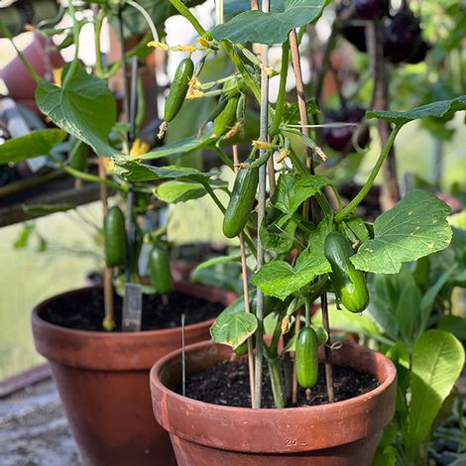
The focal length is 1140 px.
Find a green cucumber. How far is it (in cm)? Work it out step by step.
Location: (345, 274)
Opposite edges: (331, 233), (359, 311)
Apparent size = sqrt((359 - 331)^2 + (311 - 233)^2) = 83 px
Physical size: about 8.6 cm
Depth = focal length * physical size / apparent size = 1140 * 8.6 / 83 = 118.1 cm
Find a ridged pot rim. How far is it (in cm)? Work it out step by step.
Location: (273, 418)
Opposite edges: (154, 410), (394, 408)
Apparent size = sqrt((394 - 154)^2 + (410 - 408)^2) = 240 px
Physical size: about 26.3 cm
Depth = focal length * physical size / apparent size = 1140 * 26.3 / 240 = 124.9 cm
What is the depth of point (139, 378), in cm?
156.6
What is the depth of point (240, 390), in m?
1.399
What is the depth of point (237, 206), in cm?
119.8
